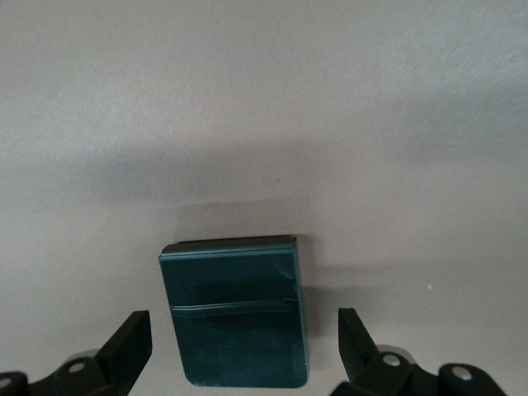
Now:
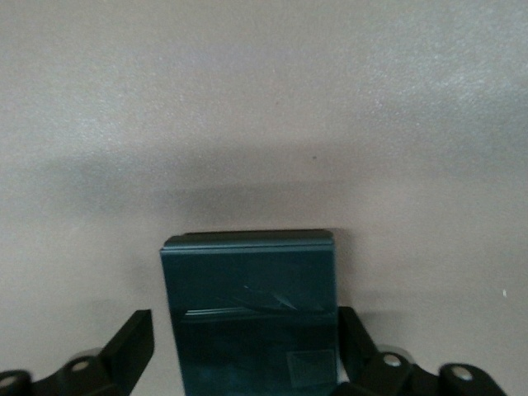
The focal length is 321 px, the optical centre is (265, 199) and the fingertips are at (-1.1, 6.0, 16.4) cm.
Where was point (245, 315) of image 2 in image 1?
[230, 310]
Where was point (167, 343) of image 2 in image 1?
[167, 330]
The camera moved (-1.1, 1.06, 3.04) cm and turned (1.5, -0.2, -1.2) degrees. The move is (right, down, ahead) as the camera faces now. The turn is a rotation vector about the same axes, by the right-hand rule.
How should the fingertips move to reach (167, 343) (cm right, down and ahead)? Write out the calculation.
In image 1: (167, 330)
Lens distortion: small
Corrected for the turn = (167, 330) rotated by (-1.5, 0.2, 1.2) degrees = (164, 338)
Parallax in y = 338 - 343 = -5 px, too small to triangulate
Estimated depth ≈ 15.7 cm
Right of the camera = (x - centre x) * depth / focal length = (167 - 265) * 15.7 / 321 = -4.8 cm
Down from the camera = (y - centre y) * depth / focal length = (343 - 199) * 15.7 / 321 = 7.0 cm
Offset = (right, down, depth) - fingertips = (-4.8, 7.0, 15.7) - (-1.1, 6.0, 16.4) = (-3.7, 1.0, -0.7) cm
Between the fingers? maybe
